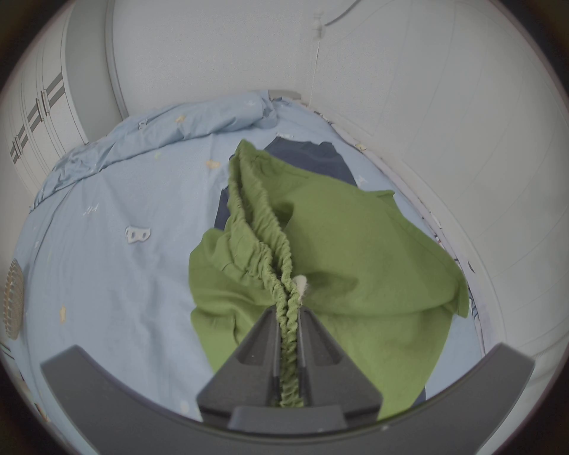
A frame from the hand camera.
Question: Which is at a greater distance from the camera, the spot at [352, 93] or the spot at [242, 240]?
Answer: The spot at [352, 93].

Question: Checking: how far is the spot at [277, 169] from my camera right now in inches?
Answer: About 8.5 in.

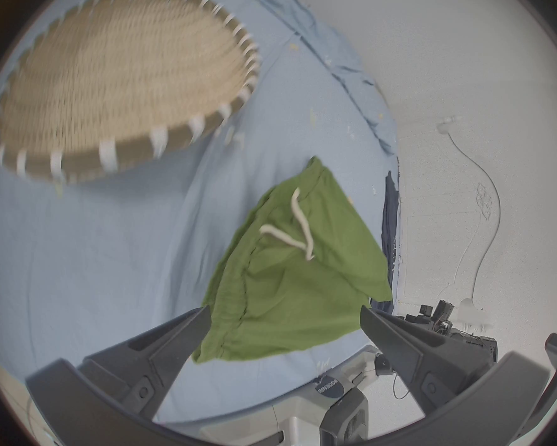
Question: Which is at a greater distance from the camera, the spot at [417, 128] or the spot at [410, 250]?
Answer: The spot at [417, 128].

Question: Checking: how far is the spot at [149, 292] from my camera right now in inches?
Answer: About 4.9 in.

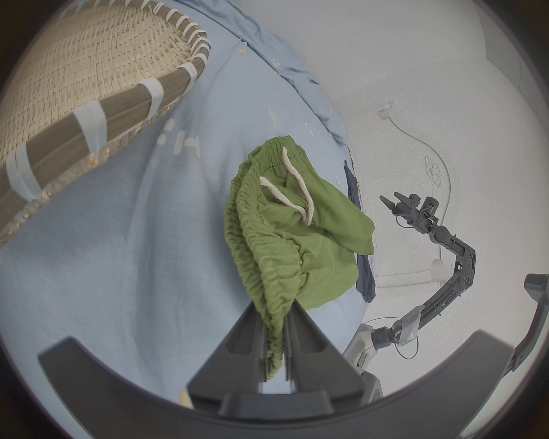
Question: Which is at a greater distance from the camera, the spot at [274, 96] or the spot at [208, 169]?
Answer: The spot at [274, 96].

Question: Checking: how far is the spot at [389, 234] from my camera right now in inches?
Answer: About 31.7 in.

